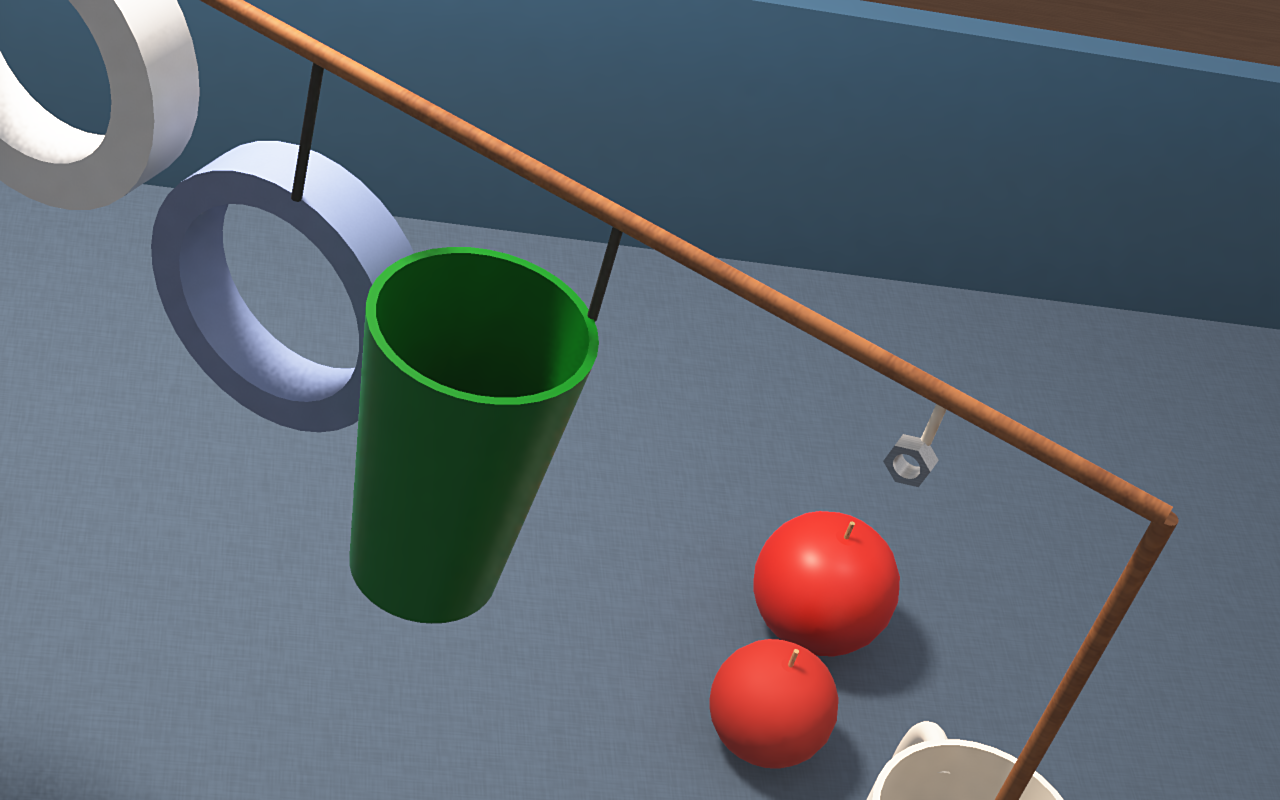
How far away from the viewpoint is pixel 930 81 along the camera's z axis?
4.541 feet

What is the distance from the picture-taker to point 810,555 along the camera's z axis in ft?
3.440

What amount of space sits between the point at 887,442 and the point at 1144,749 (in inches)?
9.04

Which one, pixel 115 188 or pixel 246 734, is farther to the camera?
pixel 246 734

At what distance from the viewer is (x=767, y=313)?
1.281 metres

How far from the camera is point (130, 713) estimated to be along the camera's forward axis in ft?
3.158

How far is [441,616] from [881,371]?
6.98 inches

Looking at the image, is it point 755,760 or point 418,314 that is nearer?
point 418,314

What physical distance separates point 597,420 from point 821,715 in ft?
0.815

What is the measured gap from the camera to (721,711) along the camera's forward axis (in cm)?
100.2

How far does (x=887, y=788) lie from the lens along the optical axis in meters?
0.911

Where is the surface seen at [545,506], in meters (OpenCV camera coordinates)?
(-0.049, 0.055, 1.119)

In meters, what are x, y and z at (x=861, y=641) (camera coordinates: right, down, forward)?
(0.108, 0.118, 1.059)

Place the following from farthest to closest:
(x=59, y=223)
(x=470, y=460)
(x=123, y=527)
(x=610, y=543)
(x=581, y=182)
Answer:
(x=581, y=182)
(x=59, y=223)
(x=610, y=543)
(x=123, y=527)
(x=470, y=460)

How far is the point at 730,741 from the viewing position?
100.4 cm

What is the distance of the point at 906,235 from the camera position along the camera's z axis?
147.0 centimetres

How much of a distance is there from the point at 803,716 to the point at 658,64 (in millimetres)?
512
